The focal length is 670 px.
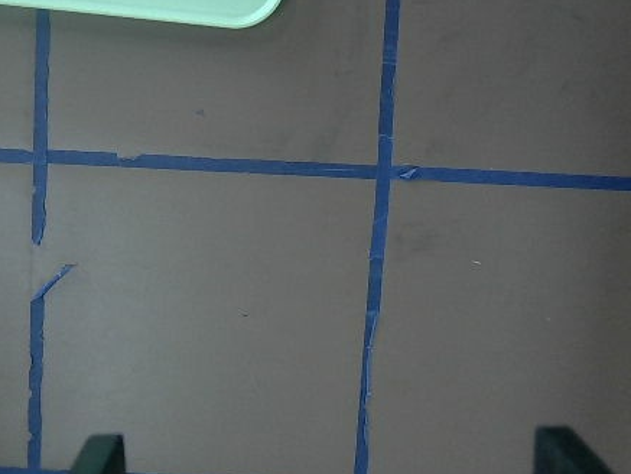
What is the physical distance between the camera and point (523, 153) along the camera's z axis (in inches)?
18.95

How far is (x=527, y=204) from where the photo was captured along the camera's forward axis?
0.487 meters

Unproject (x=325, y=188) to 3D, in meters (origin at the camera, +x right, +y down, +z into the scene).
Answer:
(0.007, -0.034, 0.476)

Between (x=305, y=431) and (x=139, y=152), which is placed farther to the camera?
(x=305, y=431)

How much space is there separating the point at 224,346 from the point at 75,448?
135mm

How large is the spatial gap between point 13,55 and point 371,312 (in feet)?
1.019

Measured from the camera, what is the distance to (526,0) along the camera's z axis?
1.525 ft

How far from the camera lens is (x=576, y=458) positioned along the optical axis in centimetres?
13.4

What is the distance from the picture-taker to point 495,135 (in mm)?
478

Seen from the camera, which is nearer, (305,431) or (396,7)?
(396,7)

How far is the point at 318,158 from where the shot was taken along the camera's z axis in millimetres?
472

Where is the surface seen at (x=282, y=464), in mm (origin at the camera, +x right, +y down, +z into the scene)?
(-25, 168, 505)

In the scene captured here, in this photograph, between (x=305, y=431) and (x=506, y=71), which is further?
(x=305, y=431)

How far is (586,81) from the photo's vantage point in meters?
0.476

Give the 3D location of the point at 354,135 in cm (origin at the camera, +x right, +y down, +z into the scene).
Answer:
(2.7, -7.2, 47.2)

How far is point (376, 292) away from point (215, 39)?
212mm

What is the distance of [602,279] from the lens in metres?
0.499

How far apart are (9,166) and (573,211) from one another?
1.319 feet

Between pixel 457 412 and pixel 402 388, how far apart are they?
0.045 metres

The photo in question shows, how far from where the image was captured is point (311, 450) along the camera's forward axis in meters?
0.504

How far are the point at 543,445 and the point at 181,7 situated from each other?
0.389 m
